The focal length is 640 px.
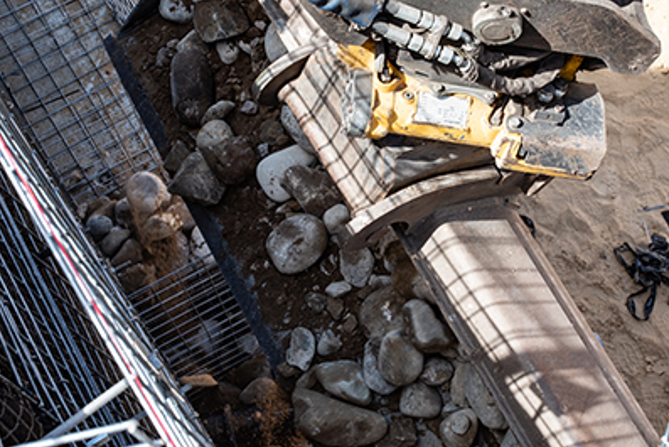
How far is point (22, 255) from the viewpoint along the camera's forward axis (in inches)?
135

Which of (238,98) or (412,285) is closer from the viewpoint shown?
(412,285)

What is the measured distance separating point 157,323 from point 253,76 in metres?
2.04

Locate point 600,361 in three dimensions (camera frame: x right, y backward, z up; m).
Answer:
(1.44, -3.49, -0.75)

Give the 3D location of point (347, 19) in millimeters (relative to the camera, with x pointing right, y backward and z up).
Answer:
(64, -3117, 988)

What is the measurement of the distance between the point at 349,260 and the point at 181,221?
60.6 inches

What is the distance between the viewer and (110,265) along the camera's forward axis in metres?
4.69

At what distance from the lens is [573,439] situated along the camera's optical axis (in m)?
3.32

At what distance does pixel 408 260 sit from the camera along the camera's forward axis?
13.9 ft

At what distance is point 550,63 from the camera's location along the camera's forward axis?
3.35 metres

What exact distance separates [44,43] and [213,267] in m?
3.25

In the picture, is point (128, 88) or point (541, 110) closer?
point (541, 110)

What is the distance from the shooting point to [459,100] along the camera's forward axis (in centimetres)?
347

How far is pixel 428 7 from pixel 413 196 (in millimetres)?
1021

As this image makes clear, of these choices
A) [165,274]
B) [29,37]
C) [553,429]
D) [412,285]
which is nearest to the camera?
[553,429]

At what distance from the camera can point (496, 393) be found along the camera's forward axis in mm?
3555

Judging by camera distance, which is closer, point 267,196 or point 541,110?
point 541,110

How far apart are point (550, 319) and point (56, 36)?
546cm

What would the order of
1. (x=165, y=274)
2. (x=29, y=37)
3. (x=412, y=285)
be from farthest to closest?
(x=29, y=37), (x=165, y=274), (x=412, y=285)

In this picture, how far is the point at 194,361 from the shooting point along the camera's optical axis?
15.6 ft

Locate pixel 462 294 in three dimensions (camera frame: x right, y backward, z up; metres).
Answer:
(0.72, -3.64, -0.40)

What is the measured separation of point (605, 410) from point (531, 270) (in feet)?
2.72

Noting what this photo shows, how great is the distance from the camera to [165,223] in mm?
4901
